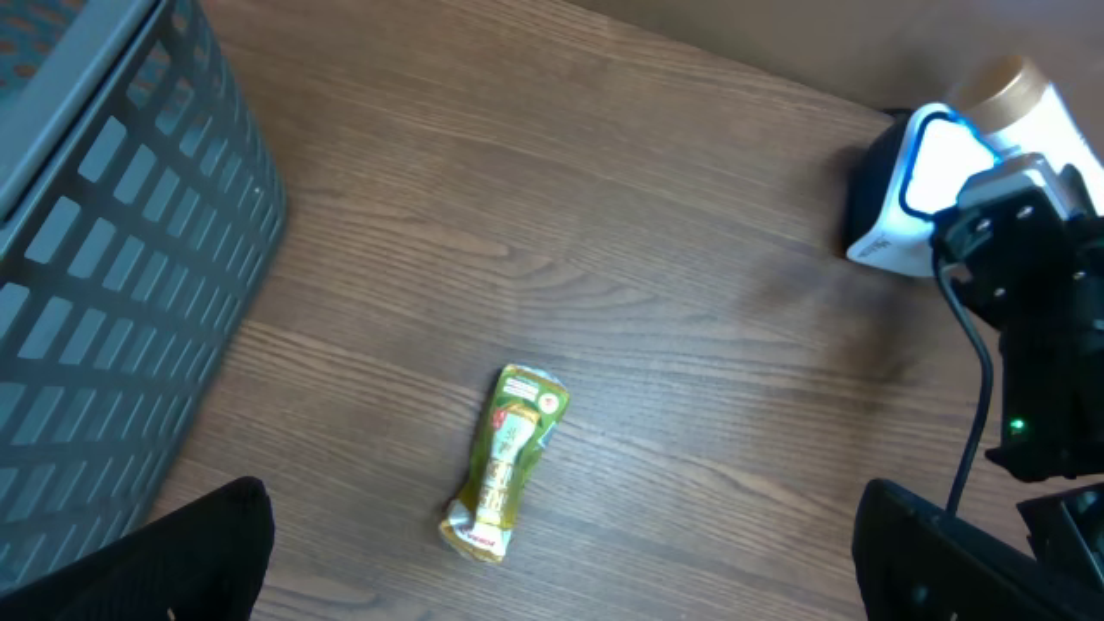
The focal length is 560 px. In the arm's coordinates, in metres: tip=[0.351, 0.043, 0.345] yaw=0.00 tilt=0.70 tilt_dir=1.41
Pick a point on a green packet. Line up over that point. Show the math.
Green packet: at (526, 406)
Spot straight below the gripper: (491, 463)
Gap right in the picture ≈ 0.023 m
Gap up in the picture ≈ 0.040 m
Picture right, in the arm's axes = (cos(yaw), sin(yaw)) = (cos(0.00), sin(0.00)) = (1.000, 0.000)
Picture up, in the arm's axes = (-sin(yaw), cos(yaw)) = (0.000, 1.000)
Move = gap right × picture right + gap up × picture up = 0.023 × (1.000, 0.000) + 0.040 × (0.000, 1.000) = (0.023, 0.040) m
Goal = tip + move = (0.351, 0.043) + (0.023, 0.040) = (0.374, 0.083) m
Distance to move = √(0.023² + 0.040²) = 0.046 m
Lined up to begin with (within 0.02 m)? 0.046 ≥ 0.02, so no
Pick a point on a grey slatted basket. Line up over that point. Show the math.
Grey slatted basket: at (144, 204)
Spot straight below the gripper: (491, 463)
Gap right in the picture ≈ -0.168 m
Gap up in the picture ≈ 0.116 m
Picture right, in the arm's axes = (cos(yaw), sin(yaw)) = (cos(0.00), sin(0.00)) = (1.000, 0.000)
Picture up, in the arm's axes = (-sin(yaw), cos(yaw)) = (0.000, 1.000)
Move = gap right × picture right + gap up × picture up = -0.168 × (1.000, 0.000) + 0.116 × (0.000, 1.000) = (-0.168, 0.116) m
Goal = tip + move = (0.351, 0.043) + (-0.168, 0.116) = (0.183, 0.159) m
Distance to move = √((-0.168)² + 0.116²) = 0.204 m
Lined up to begin with (within 0.02 m)? 0.204 ≥ 0.02, so no
